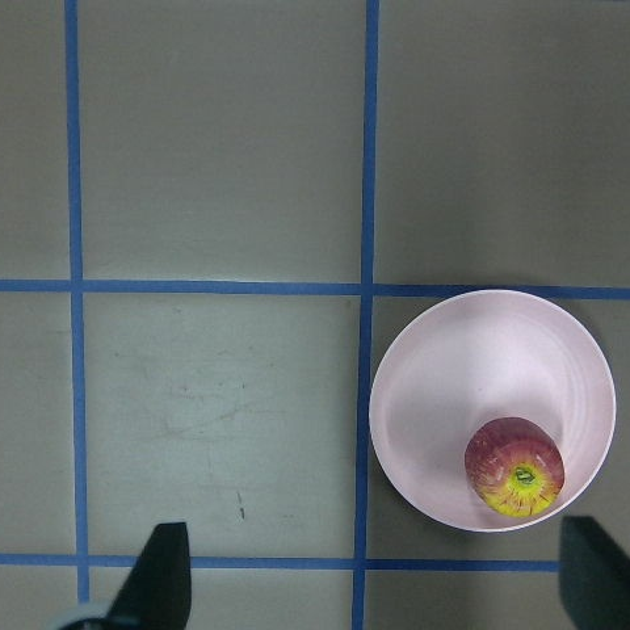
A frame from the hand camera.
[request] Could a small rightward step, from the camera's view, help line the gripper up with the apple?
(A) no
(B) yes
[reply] B
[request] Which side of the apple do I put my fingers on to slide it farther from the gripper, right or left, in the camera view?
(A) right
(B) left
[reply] B
